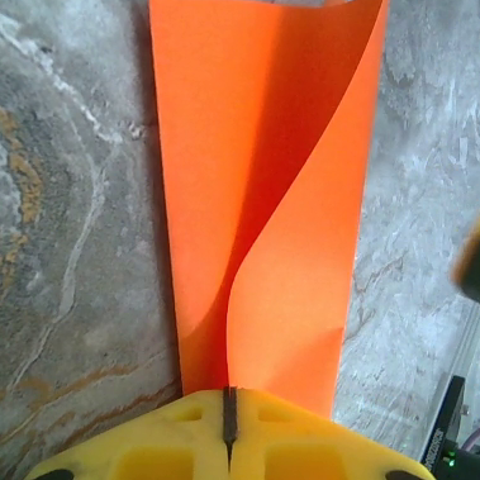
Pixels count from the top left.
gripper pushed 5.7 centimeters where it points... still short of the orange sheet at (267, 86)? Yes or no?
no
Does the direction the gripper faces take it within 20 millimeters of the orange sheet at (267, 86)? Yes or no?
no
